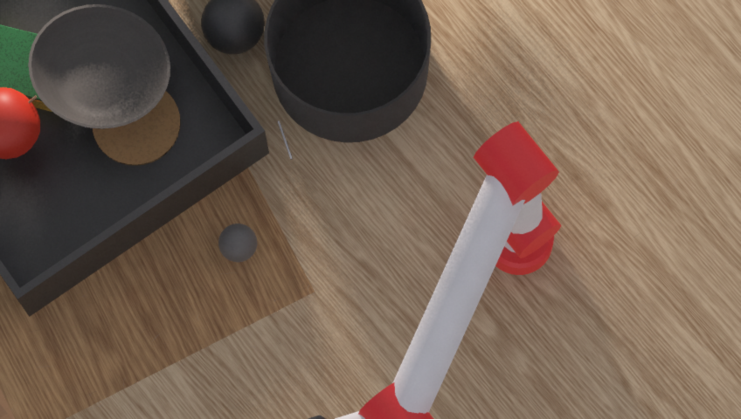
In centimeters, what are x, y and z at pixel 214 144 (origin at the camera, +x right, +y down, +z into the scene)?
(-16.3, -6.8, 245.3)

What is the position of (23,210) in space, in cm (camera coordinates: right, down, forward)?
(-36.0, 0.1, 243.6)

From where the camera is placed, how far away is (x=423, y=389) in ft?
7.009

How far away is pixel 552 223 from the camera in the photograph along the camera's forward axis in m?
2.311

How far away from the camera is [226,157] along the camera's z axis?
237.5 centimetres

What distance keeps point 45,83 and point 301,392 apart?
413 mm

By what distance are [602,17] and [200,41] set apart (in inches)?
16.78

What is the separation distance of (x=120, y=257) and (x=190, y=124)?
15.9 cm

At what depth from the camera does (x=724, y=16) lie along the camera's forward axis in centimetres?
248.7

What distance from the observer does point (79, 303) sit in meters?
2.411

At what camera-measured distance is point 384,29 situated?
8.154 ft

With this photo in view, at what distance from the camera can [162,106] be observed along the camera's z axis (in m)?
2.462

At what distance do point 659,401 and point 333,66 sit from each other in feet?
1.600

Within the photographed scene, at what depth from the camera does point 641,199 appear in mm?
2432
